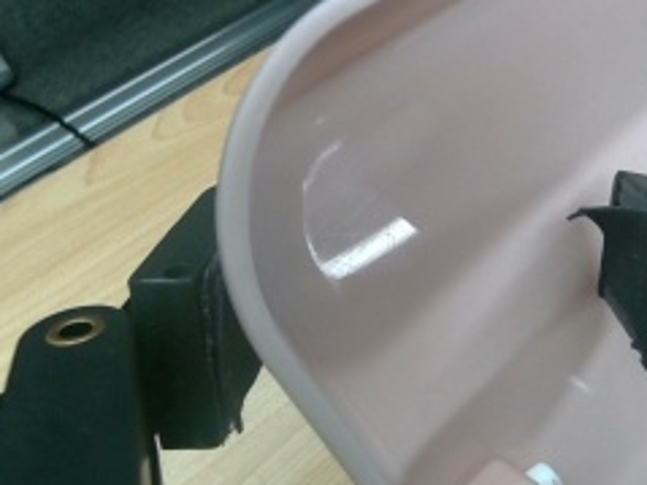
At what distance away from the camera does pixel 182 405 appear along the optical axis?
8.4cm

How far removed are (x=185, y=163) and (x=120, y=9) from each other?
1.181 meters

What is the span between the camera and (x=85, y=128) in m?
1.199

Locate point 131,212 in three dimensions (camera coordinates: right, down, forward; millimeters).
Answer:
(-95, -15, 311)

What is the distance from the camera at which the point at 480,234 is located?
10.7 centimetres

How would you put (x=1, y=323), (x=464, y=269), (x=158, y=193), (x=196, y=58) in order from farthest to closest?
(x=196, y=58), (x=158, y=193), (x=1, y=323), (x=464, y=269)

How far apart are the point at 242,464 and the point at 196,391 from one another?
0.182 m

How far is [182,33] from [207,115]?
1068 millimetres

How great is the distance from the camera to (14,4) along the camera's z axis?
135.5 cm

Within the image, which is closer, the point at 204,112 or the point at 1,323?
the point at 1,323

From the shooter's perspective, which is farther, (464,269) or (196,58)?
(196,58)

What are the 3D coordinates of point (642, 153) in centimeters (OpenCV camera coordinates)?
(7.4, -2.1, 12.8)

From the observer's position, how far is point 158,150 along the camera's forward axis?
0.328 metres

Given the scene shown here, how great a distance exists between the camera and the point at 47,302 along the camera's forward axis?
291 millimetres

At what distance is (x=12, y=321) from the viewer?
288 millimetres

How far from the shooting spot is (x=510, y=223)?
0.110 metres

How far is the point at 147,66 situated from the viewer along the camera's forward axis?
1269 millimetres

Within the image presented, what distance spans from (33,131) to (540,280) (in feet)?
4.056

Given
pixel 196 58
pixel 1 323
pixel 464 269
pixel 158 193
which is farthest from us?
pixel 196 58

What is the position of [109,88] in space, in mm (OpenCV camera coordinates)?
(-425, -313, 1245)

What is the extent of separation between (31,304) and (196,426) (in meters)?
0.236

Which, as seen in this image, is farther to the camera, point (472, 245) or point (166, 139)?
point (166, 139)

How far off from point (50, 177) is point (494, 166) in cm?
27.6
